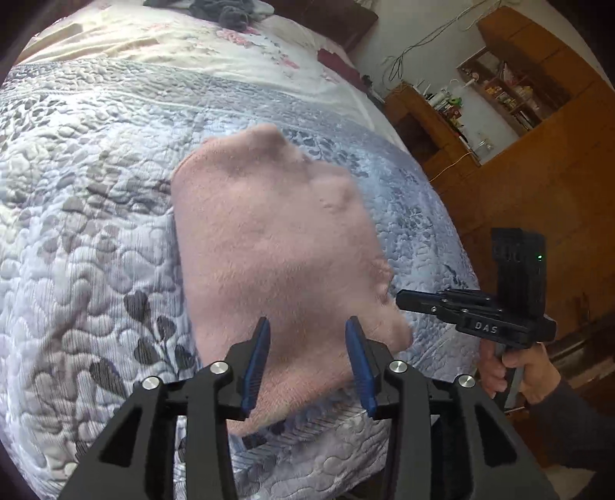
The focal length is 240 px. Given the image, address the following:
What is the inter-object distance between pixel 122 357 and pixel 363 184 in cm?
46.2

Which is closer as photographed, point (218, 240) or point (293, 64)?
point (218, 240)

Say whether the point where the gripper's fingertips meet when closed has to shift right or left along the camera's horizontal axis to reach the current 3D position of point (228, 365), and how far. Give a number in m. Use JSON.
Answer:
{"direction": "left", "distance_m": 0.029}

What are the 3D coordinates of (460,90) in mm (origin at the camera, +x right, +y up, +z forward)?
(1683, 1880, 1648)

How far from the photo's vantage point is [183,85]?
0.32 meters

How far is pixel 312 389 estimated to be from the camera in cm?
16.9

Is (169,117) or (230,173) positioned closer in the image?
(230,173)

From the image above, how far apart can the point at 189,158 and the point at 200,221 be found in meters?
0.07

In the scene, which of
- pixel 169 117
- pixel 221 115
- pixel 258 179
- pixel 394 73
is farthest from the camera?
pixel 394 73

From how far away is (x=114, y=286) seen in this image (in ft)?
0.44

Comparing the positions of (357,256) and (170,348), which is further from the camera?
(357,256)

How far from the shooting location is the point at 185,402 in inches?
2.49

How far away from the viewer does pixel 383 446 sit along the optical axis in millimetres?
209

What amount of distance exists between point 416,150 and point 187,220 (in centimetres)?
214.2

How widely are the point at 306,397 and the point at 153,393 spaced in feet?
0.43

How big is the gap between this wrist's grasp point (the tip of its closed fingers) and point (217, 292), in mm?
65

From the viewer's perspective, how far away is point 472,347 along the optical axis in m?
0.39

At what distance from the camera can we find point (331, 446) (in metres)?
0.18

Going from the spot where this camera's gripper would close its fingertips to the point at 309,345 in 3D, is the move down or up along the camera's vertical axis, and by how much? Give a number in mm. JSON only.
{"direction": "down", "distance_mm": 32}

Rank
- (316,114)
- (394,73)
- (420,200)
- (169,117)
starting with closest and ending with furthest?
(169,117), (316,114), (420,200), (394,73)

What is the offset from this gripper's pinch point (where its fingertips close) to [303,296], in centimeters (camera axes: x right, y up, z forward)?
(-0.3, 0.7, 5.3)

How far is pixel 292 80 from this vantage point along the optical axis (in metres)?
0.57

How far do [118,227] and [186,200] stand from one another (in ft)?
0.23

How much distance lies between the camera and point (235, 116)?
35.8 cm

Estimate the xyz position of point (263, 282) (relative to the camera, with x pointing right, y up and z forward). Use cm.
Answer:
(-3.1, -1.5, 16.4)

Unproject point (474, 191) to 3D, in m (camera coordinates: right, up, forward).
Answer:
(1.203, 0.506, 1.336)

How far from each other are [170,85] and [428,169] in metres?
1.87
